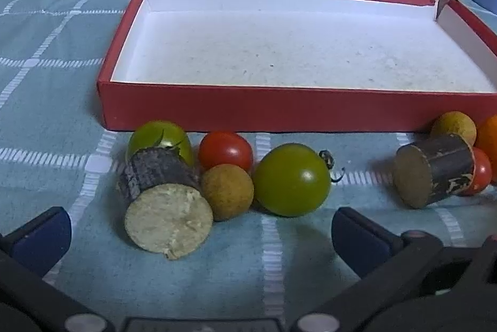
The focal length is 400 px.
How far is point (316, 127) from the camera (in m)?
0.226
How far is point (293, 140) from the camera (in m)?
0.226
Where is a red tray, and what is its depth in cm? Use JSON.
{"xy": [319, 110], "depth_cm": 21.8}
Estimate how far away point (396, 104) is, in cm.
21.4
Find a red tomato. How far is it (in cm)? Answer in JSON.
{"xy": [226, 150], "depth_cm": 18.8}
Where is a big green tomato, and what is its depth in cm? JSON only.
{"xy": [292, 179], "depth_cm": 16.9}
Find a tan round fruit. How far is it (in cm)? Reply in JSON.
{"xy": [227, 191], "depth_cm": 16.8}
